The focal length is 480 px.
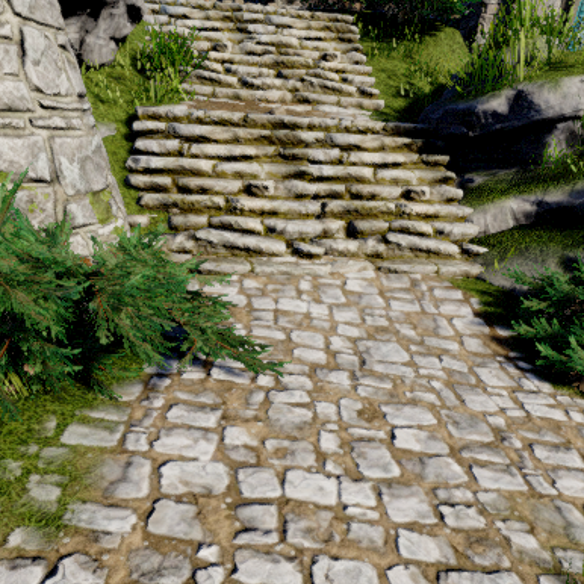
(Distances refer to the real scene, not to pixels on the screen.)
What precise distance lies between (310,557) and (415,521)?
0.75 metres

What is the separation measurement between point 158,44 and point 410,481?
8459 millimetres

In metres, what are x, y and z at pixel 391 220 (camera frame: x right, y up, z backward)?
(1.40, 0.96, -7.23)

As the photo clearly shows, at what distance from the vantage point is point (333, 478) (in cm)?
299

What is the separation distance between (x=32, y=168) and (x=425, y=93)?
8.81 meters

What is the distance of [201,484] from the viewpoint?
2.75m

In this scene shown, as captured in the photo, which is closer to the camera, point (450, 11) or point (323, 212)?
point (323, 212)

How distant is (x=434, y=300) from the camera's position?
19.7 feet

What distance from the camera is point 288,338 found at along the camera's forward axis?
481cm

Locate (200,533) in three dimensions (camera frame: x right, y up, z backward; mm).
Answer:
(-491, -1295, -2407)

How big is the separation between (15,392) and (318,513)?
2300 millimetres

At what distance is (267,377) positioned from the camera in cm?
406

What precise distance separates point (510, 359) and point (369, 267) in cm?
206

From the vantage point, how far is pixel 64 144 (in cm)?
424

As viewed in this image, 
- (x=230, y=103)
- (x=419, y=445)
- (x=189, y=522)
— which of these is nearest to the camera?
(x=189, y=522)

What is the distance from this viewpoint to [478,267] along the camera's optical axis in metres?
6.77

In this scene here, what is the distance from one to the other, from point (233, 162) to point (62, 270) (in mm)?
4403

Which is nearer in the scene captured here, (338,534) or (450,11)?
(338,534)

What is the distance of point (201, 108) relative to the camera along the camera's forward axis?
8.36m

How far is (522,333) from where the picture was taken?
5.25m

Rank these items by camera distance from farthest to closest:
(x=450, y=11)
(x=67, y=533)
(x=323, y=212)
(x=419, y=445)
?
(x=450, y=11)
(x=323, y=212)
(x=419, y=445)
(x=67, y=533)

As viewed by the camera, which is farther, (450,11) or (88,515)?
(450,11)

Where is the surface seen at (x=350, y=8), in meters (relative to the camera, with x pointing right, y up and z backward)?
(1.35, 6.68, -12.95)
